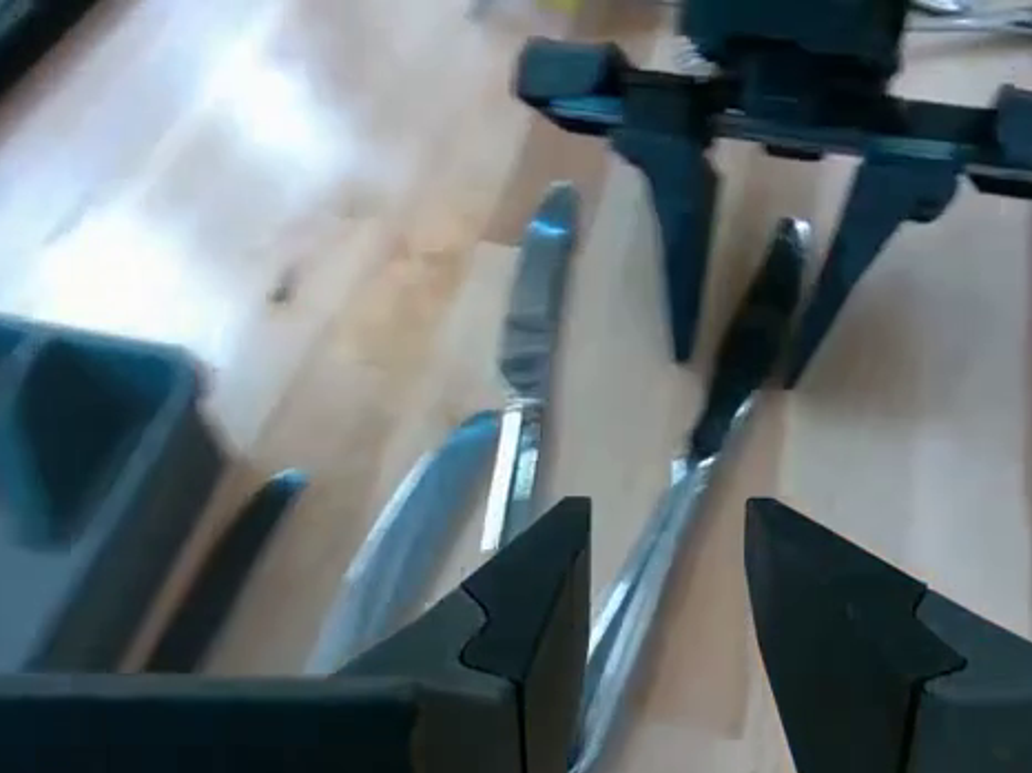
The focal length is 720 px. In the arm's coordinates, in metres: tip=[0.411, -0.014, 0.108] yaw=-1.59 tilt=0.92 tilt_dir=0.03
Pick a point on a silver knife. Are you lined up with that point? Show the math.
Silver knife: at (397, 554)
Where the gripper would land, going straight down: (670, 683)
Error right in the image ≈ -0.085 m
Error up in the image ≈ 0.039 m
Image right, in the arm's axes = (cos(yaw), sin(yaw)) = (cos(-1.59), sin(-1.59)) = (-0.019, -1.000)
Image up, in the arm's axes = (-sin(yaw), cos(yaw)) = (1.000, -0.019)
Move = error right × image right + error up × image up = -0.085 × (-0.019, -1.000) + 0.039 × (1.000, -0.019) = (0.041, 0.084) m
Goal = tip + move = (0.411, -0.014) + (0.041, 0.084) = (0.452, 0.070) m
Distance to move = √(0.041² + 0.084²) = 0.093 m
Lined up (within 0.02 m)? 0.093 ≥ 0.02, so no
